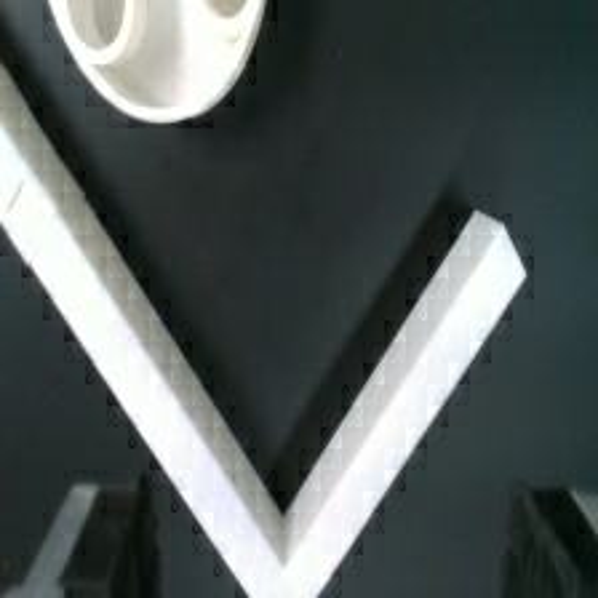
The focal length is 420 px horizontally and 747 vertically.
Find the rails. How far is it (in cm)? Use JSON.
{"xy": [222, 468], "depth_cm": 21.7}
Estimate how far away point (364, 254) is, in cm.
23.8
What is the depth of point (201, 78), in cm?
20.9
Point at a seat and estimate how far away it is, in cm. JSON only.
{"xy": [166, 49], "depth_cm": 20.8}
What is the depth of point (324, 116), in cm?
22.6
